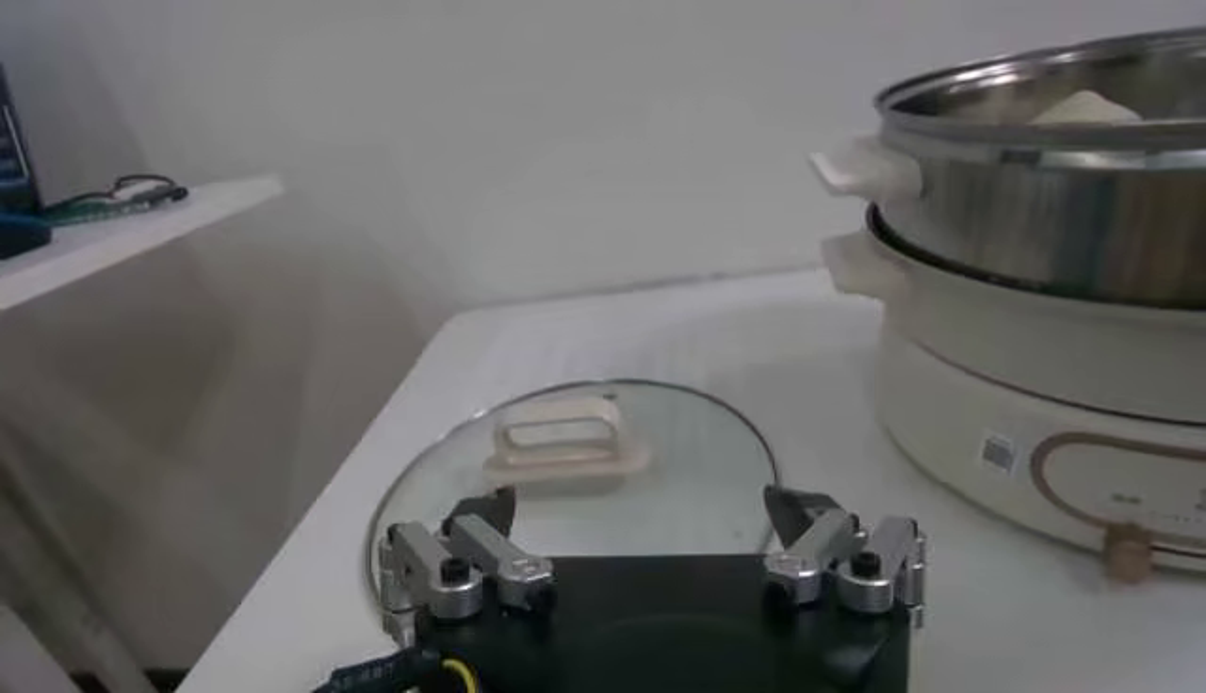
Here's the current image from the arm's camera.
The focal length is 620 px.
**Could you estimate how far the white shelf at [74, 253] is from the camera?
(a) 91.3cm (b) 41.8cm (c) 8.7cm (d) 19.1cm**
b

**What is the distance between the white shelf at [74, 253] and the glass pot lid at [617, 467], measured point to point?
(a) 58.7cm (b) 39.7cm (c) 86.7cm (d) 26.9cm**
b

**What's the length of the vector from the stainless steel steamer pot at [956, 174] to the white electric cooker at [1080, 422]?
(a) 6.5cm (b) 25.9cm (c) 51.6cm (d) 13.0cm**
d

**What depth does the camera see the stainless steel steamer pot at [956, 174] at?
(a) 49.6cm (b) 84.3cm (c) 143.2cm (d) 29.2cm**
d

